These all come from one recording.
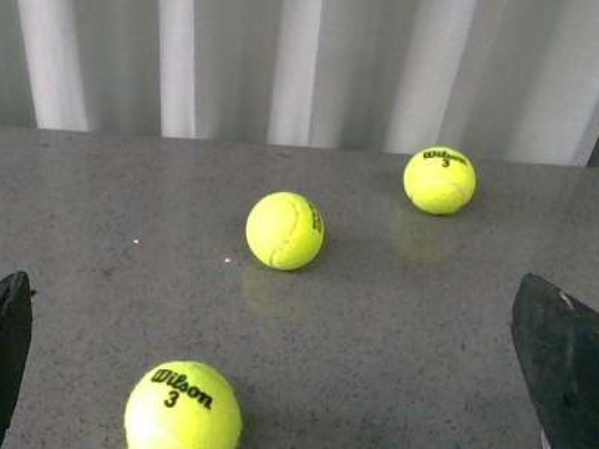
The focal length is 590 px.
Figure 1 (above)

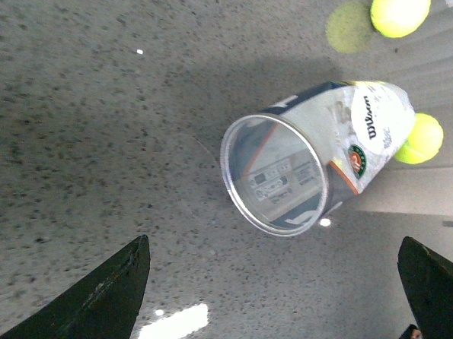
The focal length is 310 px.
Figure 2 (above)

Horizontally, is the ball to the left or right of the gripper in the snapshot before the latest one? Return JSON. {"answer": "left"}
